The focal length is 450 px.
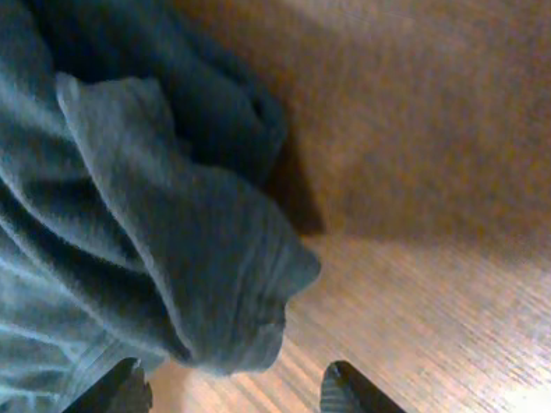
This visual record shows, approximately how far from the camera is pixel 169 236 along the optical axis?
0.336 ft

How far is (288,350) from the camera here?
14.7cm

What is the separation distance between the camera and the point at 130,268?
115 mm

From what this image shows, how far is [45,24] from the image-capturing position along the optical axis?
136 mm

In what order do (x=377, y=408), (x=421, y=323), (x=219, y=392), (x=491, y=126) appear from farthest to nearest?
(x=219, y=392) > (x=421, y=323) > (x=491, y=126) > (x=377, y=408)

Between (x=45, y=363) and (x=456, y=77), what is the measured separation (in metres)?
0.175

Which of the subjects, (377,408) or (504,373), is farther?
(504,373)

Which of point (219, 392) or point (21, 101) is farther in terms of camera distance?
point (219, 392)

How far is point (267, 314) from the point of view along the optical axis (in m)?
0.113

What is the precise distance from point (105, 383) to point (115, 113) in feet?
0.199

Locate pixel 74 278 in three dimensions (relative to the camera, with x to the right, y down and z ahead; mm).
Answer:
(-55, 20, 119)

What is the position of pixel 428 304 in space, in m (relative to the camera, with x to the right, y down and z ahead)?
(0.038, 0.024, 0.115)

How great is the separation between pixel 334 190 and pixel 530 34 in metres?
0.054

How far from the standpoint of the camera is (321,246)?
0.423 ft

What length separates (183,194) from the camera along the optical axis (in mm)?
104

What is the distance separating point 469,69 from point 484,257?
0.041m

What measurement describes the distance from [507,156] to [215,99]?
0.231 ft

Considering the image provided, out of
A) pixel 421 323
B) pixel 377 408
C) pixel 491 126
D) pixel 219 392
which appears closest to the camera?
pixel 377 408

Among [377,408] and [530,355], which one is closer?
[377,408]

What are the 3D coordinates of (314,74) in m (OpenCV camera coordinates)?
(0.010, -0.033, 0.117)

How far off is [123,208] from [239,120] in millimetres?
40

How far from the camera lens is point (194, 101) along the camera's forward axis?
12.3 centimetres

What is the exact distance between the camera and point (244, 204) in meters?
0.108
